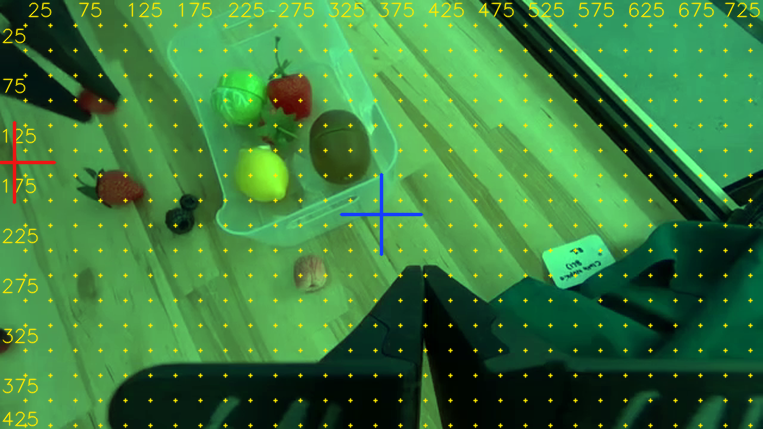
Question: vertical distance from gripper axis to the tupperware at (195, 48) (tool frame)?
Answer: Up by 0.079 m

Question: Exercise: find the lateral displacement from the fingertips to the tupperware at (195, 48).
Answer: Left by 0.209 m

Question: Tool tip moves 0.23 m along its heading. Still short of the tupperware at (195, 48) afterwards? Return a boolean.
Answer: True

